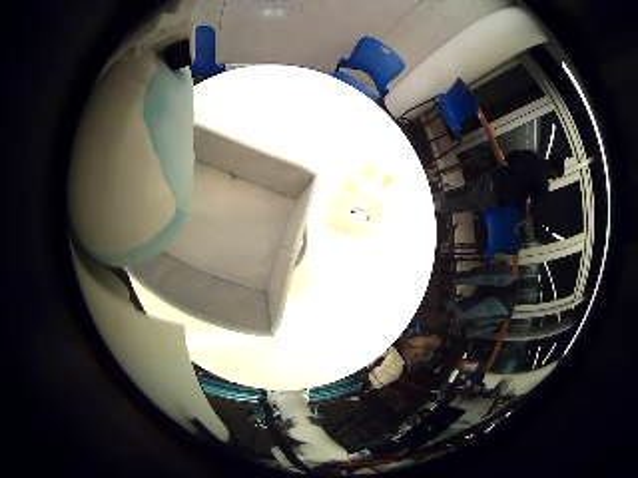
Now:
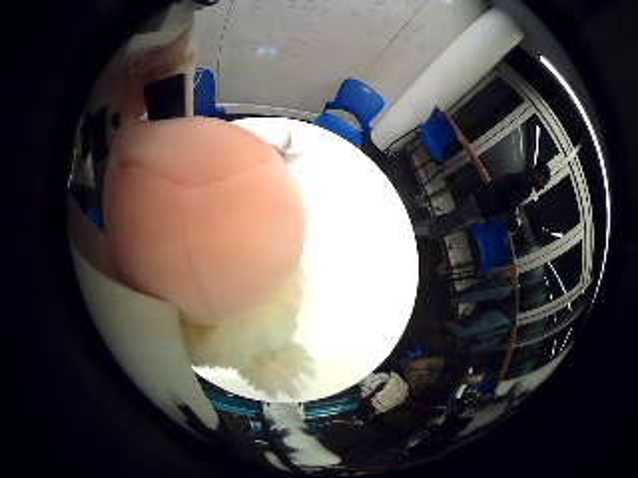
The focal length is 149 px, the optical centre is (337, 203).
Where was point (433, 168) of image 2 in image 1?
[448, 142]
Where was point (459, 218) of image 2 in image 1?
[471, 197]
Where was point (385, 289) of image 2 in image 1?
[404, 265]
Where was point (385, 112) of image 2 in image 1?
[403, 77]
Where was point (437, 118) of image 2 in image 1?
[459, 89]
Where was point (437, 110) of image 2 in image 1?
[460, 81]
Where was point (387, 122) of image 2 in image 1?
[404, 89]
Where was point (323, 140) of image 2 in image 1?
[342, 92]
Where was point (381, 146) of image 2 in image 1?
[396, 113]
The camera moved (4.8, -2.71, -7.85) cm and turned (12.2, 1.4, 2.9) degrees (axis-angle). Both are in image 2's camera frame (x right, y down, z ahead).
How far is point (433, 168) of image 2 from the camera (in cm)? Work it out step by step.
In image 1: (448, 142)
Lens distortion: too large to triangulate
Depth by eye ≈ 245.3 cm
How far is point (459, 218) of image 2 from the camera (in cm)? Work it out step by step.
In image 1: (471, 197)
Lens distortion: too large to triangulate
Depth by eye ≈ 116.1 cm
